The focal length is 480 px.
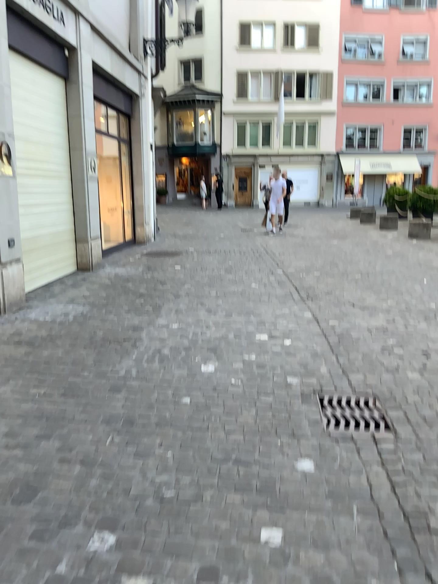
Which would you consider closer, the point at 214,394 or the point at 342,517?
the point at 342,517

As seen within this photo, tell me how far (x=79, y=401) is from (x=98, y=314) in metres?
1.95

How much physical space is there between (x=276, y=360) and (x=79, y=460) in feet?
6.10

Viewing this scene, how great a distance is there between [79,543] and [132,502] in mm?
293

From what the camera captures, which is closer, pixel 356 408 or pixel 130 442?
pixel 130 442

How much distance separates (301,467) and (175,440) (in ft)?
2.17

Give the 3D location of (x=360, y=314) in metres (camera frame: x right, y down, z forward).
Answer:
(1.46, 0.30, 4.98)

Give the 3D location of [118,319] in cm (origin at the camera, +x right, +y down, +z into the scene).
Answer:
(-97, 33, 471)

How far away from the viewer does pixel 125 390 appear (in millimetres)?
3154

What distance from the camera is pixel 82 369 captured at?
3.46 meters

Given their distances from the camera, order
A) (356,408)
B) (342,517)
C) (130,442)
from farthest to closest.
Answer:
1. (356,408)
2. (130,442)
3. (342,517)

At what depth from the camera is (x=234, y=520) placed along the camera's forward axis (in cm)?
191

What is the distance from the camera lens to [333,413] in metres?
2.93

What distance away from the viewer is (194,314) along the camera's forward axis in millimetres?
4898

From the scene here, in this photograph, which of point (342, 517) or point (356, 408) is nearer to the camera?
point (342, 517)

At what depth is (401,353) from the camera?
3.92 meters

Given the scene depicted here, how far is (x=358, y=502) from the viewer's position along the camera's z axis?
206cm

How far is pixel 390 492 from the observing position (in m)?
2.13

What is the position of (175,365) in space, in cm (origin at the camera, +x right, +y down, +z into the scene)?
(-32, 59, 363)

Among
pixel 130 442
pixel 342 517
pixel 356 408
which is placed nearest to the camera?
pixel 342 517

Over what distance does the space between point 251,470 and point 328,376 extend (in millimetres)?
1394

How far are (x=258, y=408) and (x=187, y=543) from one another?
125cm

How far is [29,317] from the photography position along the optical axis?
473 cm
